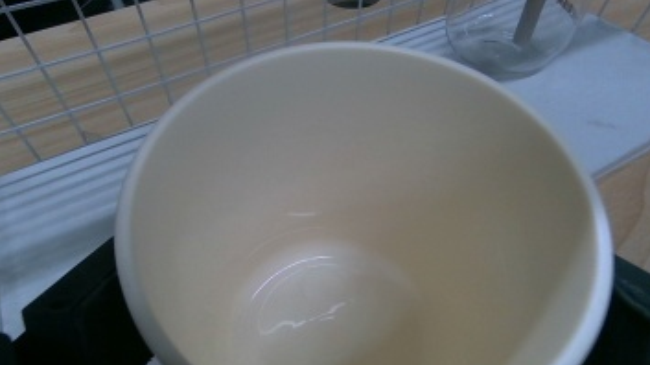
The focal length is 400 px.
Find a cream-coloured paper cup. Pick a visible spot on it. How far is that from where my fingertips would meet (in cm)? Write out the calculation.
Where the fingertips would meet: pixel (334, 246), depth ≈ 11.4 cm
Cream-coloured paper cup: pixel (361, 247), depth ≈ 13.4 cm
Forward = object depth - fingertip depth = 13.4 - 11.4 = 2.0 cm
Right of the fingertips ≈ 1.1 cm
Down from the fingertips ≈ 0.2 cm
Distance = √(forward² + right² + down²) = √(2.0² + 1.1² + 0.2²) = 2.3 cm
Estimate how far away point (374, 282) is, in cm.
13.0
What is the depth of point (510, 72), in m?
0.232
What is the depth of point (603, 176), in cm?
21.3
